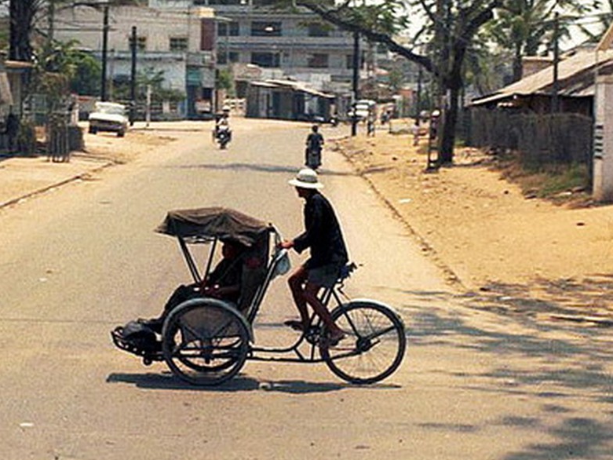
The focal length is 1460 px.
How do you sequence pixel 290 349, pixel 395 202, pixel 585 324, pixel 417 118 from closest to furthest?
pixel 290 349, pixel 585 324, pixel 395 202, pixel 417 118

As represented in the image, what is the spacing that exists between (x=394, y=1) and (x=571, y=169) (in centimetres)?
1825

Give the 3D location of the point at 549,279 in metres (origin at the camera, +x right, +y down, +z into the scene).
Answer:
(3.39, 0.68, 20.52)

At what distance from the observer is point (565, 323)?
55.0ft

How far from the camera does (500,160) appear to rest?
1810 inches

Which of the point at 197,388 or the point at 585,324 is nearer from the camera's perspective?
the point at 197,388

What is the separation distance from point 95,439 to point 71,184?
1196 inches

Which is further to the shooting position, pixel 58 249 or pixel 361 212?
pixel 361 212

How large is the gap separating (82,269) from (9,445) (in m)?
10.7

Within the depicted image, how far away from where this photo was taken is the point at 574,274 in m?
20.9

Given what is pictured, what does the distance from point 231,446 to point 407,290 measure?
33.1ft

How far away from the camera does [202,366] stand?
11284 millimetres

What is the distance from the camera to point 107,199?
3315cm

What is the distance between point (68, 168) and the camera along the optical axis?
44.8m

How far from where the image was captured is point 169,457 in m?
8.71

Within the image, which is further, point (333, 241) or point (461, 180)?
point (461, 180)

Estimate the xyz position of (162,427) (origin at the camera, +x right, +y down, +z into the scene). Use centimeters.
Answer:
(-95, 130, 960)

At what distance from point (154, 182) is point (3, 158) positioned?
10.4 meters

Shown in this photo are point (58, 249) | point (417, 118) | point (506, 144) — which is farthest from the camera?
point (417, 118)

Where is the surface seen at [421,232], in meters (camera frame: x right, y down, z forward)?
(2.16, 0.05, 27.74)

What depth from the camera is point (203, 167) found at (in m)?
47.8

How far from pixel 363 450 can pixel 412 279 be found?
37.5 ft

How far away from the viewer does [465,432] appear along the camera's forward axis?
9752mm
